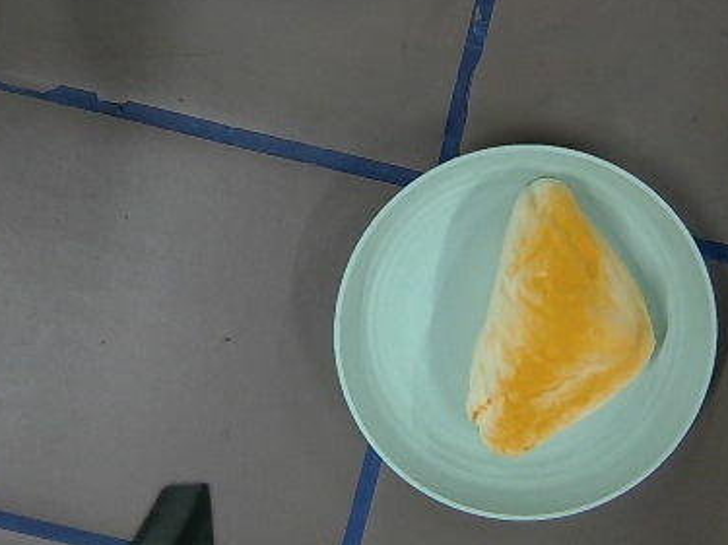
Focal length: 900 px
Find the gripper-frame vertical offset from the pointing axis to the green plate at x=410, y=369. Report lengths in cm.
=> You'd move 7.9 centimeters down.
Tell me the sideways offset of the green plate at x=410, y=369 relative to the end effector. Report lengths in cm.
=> Probably 1.5 centimeters left.
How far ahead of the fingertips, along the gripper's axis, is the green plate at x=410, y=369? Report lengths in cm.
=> 32.1 centimeters.
